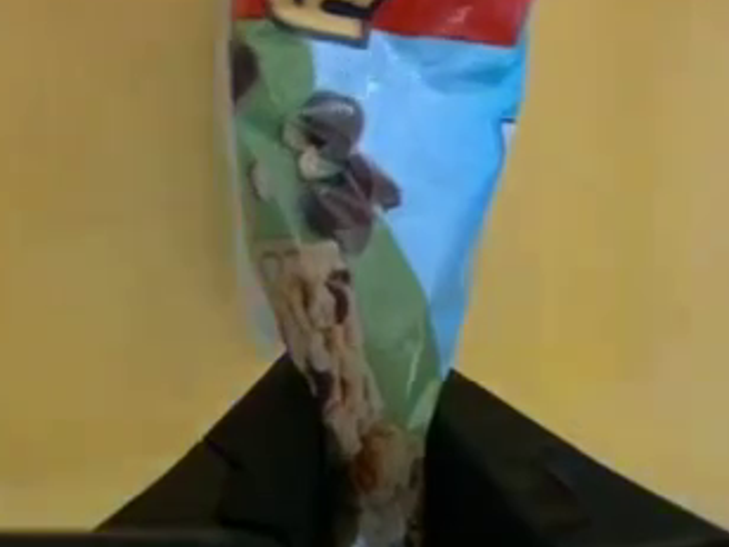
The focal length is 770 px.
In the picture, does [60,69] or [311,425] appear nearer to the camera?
[311,425]

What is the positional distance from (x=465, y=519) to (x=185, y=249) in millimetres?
154

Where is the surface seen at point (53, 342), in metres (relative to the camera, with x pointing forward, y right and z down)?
(0.210, -0.089, 0.020)

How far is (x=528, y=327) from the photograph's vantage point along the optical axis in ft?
0.763

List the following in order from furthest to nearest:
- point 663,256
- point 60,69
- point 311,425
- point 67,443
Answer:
1. point 663,256
2. point 67,443
3. point 60,69
4. point 311,425

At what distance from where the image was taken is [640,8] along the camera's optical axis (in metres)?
0.231

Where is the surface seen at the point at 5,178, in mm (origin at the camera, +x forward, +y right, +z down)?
(195, -96, -25)

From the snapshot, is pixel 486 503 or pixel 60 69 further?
pixel 60 69

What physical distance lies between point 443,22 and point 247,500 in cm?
5.3

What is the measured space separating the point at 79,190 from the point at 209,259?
0.135 feet

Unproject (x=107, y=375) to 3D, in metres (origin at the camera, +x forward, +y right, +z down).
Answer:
(0.217, -0.075, 0.030)

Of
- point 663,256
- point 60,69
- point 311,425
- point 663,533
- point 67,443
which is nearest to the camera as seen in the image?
point 663,533

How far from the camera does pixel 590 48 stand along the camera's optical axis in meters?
0.229

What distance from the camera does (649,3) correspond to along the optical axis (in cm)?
23.1

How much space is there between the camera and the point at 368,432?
0.277ft

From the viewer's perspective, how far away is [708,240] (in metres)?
0.252

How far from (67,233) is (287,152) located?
0.142 m

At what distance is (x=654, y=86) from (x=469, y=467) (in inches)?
7.60

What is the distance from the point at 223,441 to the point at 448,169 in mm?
37

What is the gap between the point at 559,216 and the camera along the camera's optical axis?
229mm

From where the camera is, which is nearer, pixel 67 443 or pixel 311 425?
pixel 311 425

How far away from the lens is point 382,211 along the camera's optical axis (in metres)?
0.082

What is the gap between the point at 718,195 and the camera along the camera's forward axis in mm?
249
